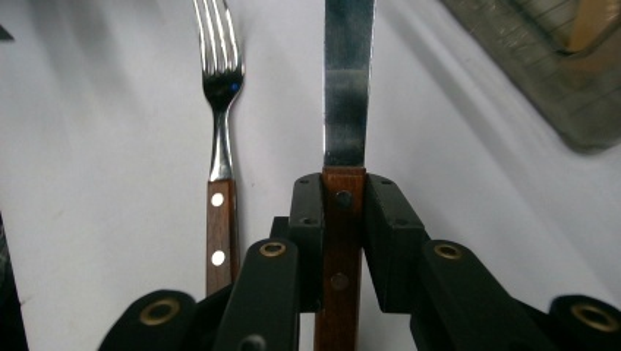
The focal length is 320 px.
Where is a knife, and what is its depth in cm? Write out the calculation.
Pixel: (341, 151)
Endpoints: (322, 174), (365, 176)
Size in the image = √((365 − 322)² + (176 − 174)²) = 43 px
Actual size ≈ 1.2 cm
Distance = focal length × actual size ÷ size in the image = 320 × 1.2 ÷ 43 = 8.9 cm
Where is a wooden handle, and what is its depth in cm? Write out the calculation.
Pixel: (223, 246)
Endpoints: (207, 237), (236, 237)
Size in the image = 236 − 207 = 29 px
Actual size ≈ 1.3 cm
Distance = focal length × actual size ÷ size in the image = 320 × 1.3 ÷ 29 = 14.3 cm
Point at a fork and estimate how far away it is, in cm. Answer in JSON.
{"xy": [220, 54], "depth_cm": 18.4}
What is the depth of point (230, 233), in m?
0.146
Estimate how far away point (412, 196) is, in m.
0.145
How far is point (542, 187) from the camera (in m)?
0.138
